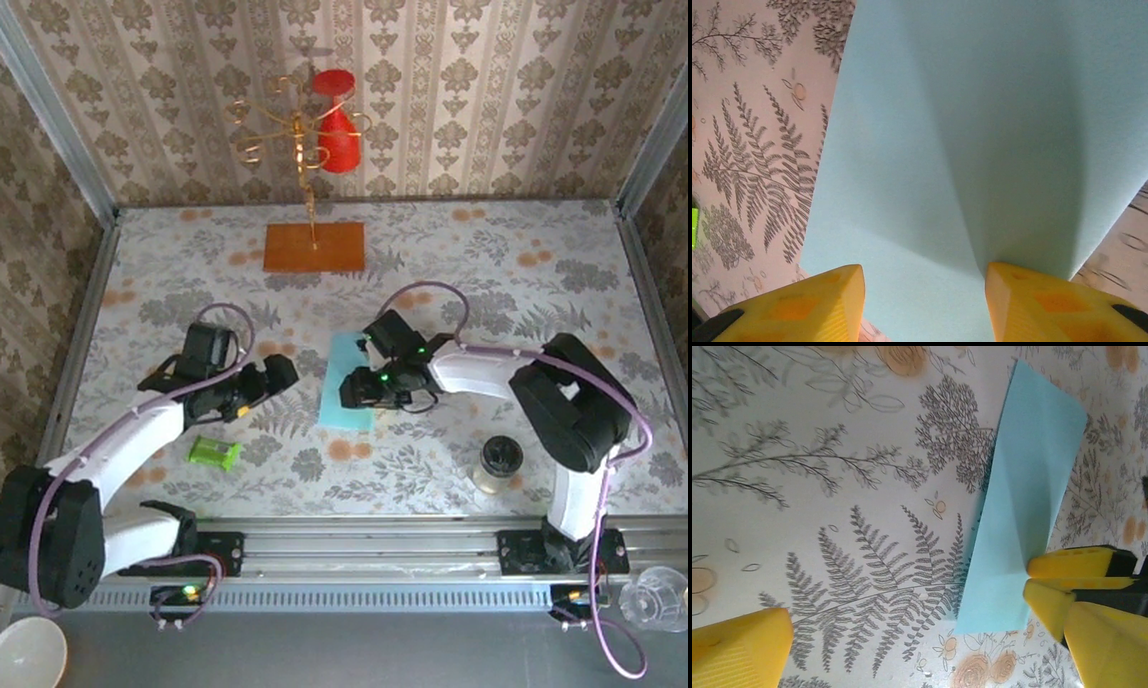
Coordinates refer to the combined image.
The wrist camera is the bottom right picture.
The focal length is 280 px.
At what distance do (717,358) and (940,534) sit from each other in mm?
136

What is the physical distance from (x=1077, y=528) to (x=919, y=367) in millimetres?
223

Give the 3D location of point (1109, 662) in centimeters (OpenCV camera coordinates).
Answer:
(4.9, 3.8, 7.3)

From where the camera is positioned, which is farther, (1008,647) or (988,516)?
(1008,647)

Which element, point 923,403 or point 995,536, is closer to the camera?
point 923,403

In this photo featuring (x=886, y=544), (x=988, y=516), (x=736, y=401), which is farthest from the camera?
(x=988, y=516)

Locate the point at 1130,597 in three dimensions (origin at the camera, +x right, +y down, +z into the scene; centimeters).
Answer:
(11.3, 4.3, 15.0)

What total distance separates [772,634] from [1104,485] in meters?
0.335

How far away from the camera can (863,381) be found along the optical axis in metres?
0.138

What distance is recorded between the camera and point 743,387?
11.1 cm

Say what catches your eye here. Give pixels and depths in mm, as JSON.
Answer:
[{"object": "sheet", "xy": [1027, 481], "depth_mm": 218}]

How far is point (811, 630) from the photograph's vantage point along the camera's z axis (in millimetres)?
139

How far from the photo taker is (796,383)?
12.1 cm

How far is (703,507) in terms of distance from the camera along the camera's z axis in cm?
10.8

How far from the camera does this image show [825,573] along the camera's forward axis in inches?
5.49

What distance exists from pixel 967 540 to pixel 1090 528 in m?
0.180

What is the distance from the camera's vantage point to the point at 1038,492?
0.750 feet

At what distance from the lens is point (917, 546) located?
0.557 feet
